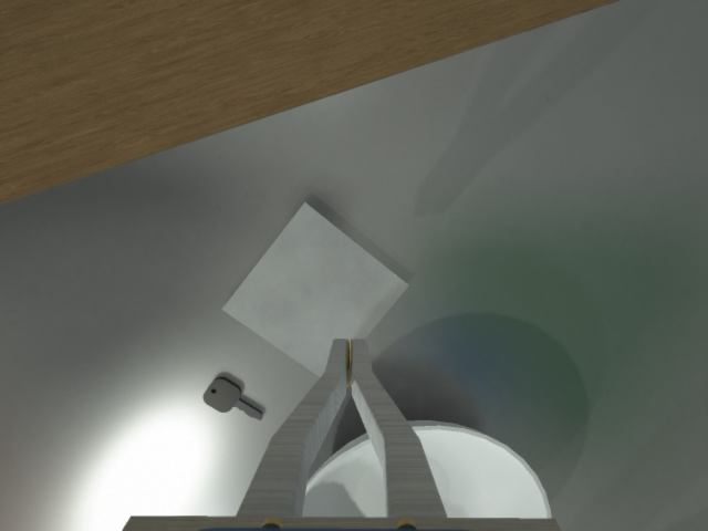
What distance is the bowl seen at column 455, row 468 from the camera at?

approx. 27.7 cm

Find the depth of the key seen at column 228, row 397.

approx. 25.0 cm

Depth of the spot at pixel column 472, row 469 from the viewer?

approx. 27.3 cm

Camera distance of the tile seen at column 314, row 291?

approx. 24.1 cm

Give the depth of the spot at pixel column 220, row 156 relative to the camera.

approx. 22.5 cm

